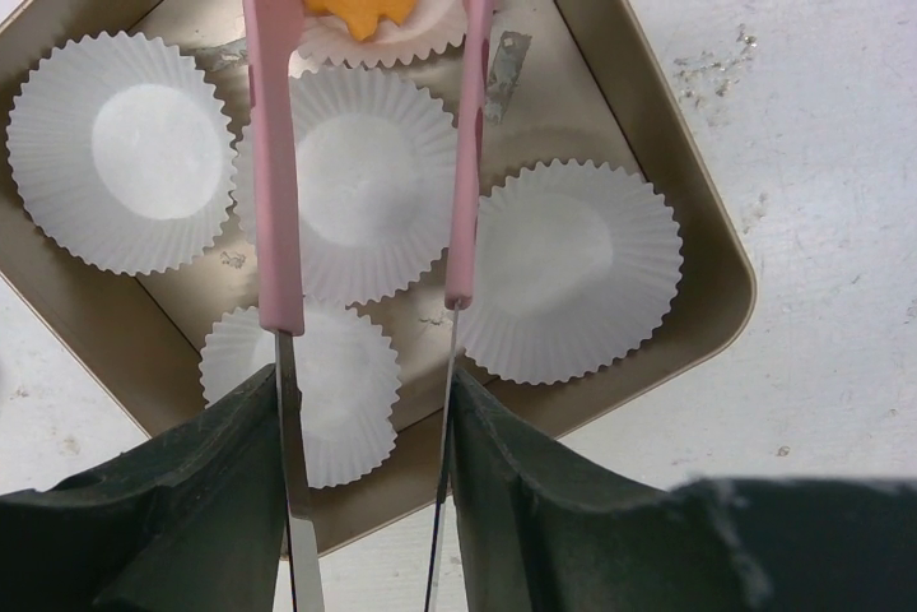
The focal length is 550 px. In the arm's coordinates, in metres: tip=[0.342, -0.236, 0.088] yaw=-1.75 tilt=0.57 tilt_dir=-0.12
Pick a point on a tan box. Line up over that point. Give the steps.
Tan box: pixel (589, 109)
Going straight down, the gripper lands at: (377, 318)
Error right in the image: about 0.072 m
Error up in the image: about 0.071 m
Image right, in the arm's axes = (cos(yaw), sin(yaw)) = (cos(-1.75), sin(-1.75)) = (-0.178, -0.984)
Image up, in the arm's axes = (-sin(yaw), cos(yaw)) = (0.984, -0.178)
Move = error right * image right + error up * image up = 0.072 * (-0.178, -0.984) + 0.071 * (0.984, -0.178) = (0.057, -0.083) m
Target = tip + move = (0.342, -0.236) + (0.057, -0.083) = (0.399, -0.319) m
Length of the move = sqrt(0.057^2 + (-0.083)^2) = 0.101 m
Already lined up (within 0.02 m)? 0.101 >= 0.02, so no
